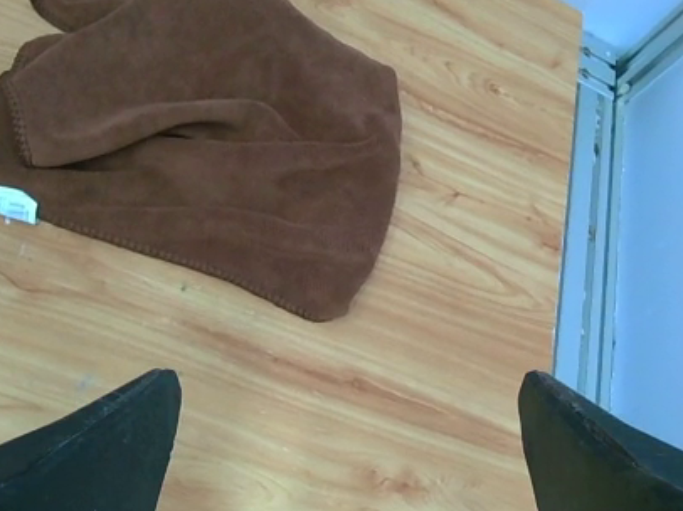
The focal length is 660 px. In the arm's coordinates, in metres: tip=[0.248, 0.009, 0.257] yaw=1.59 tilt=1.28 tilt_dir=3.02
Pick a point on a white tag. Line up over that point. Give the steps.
White tag: at (12, 204)
Going straight down, the gripper lands at: (181, 491)
Error right in the picture ≈ -0.111 m
Error up in the picture ≈ 0.152 m
Picture right, in the arm's axes = (cos(yaw), sin(yaw)) = (cos(1.59), sin(1.59)) = (-0.019, 1.000)
Picture up, in the arm's axes = (-sin(yaw), cos(yaw)) = (-1.000, -0.019)
Move = error right * picture right + error up * picture up = -0.111 * (-0.019, 1.000) + 0.152 * (-1.000, -0.019) = (-0.150, -0.114) m
Target = tip + move = (0.248, 0.009) + (-0.150, -0.114) = (0.098, -0.105) m
Length of the move = sqrt((-0.150)^2 + (-0.114)^2) = 0.188 m
Already lined up (within 0.02 m)? 0.188 >= 0.02, so no
